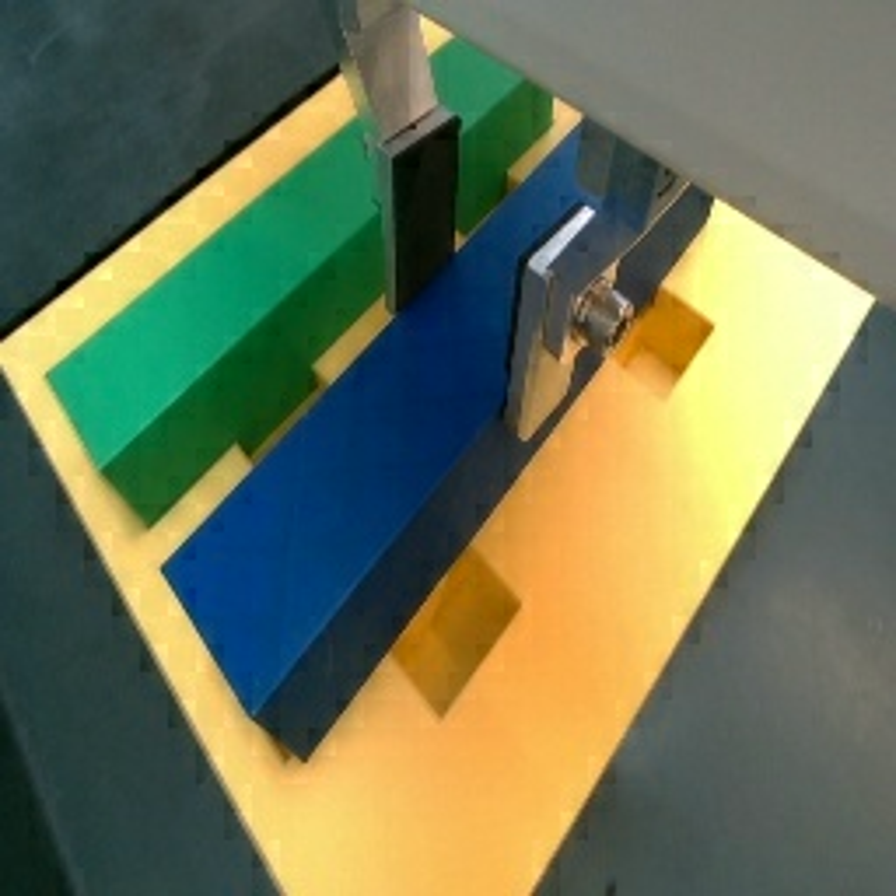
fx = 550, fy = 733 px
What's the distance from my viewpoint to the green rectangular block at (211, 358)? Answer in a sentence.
The z-distance from the camera to the green rectangular block at (211, 358) is 6.3 inches.
